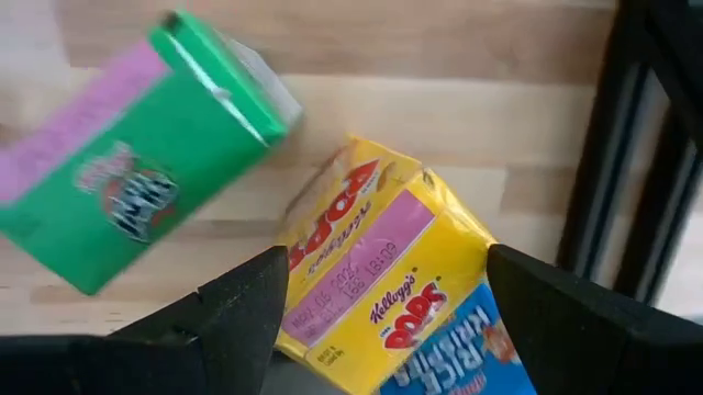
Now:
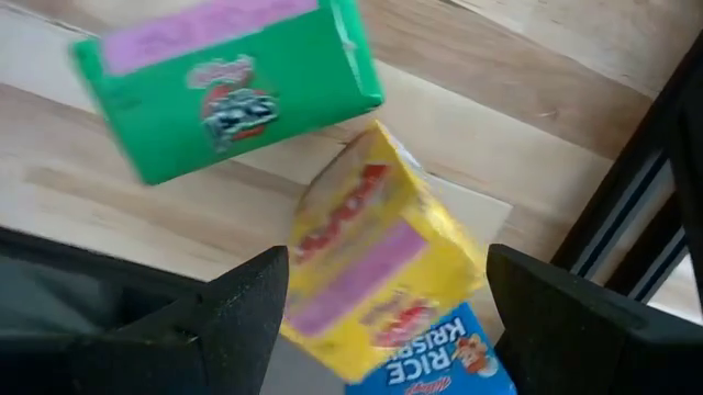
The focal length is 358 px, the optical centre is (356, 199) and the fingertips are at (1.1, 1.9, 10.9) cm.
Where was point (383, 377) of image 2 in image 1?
[419, 392]
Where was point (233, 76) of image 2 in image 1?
[117, 167]
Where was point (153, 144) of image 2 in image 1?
[72, 256]
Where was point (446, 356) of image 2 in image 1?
[476, 351]
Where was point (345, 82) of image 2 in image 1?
[233, 131]
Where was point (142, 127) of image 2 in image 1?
[54, 244]
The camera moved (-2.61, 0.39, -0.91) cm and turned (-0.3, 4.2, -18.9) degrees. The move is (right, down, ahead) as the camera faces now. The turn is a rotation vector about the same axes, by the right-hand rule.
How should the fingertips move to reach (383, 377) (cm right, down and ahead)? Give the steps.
Match in image 1: (419, 392)
Lens distortion: small
Without the rotation = (419, 392) rotated by (0.3, -4.2, 18.9) degrees = (328, 395)
Shift in x = 328 - 383 = -55 px
Pixels from centre = 328 - 356 = -28 px
Depth = (focal length * move right - pixels from centre * move ahead) / shift = (358 * (-2.61) - (-28) * (-0.91)) / (-55) = (-934.38 - 25.48) / (-55) = -959.86 / (-55) = 17.5 cm
Right of the camera = (x - centre x) * depth / focal length = (383 - 356) * 17.5 / 358 = 1.3 cm
Down from the camera = (y - centre y) * depth / focal length = (377 - 199) * 17.5 / 358 = 8.7 cm
From the fingertips = (right, down, depth) - fingertips = (1.3, 8.7, 17.5) - (1.1, 1.9, 10.9) = (0.2, 6.8, 6.6) cm
Between the fingers? no
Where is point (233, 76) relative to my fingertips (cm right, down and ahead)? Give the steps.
Match in image 1: (117, 167)
Lens distortion: small
Without the rotation = (117, 167) rotated by (0.3, -4.2, 18.9) degrees = (103, 79)
Shift in x = 103 - 233 = -130 px
Pixels from centre = 103 - 356 = -253 px
Depth = (focal length * move right - pixels from centre * move ahead) / shift = (358 * (-2.61) - (-253) * (-0.91)) / (-130) = (-934.38 - 230.23) / (-130) = -1164.61 / (-130) = 9.0 cm
Right of the camera = (x - centre x) * depth / focal length = (233 - 356) * 9.0 / 358 = -3.1 cm
Down from the camera = (y - centre y) * depth / focal length = (76 - 199) * 9.0 / 358 = -3.1 cm
From the fingertips = (right, down, depth) - fingertips = (-3.1, -3.1, 9.0) - (1.1, 1.9, 10.9) = (-4.2, -5.0, -1.9) cm
Between the fingers? no
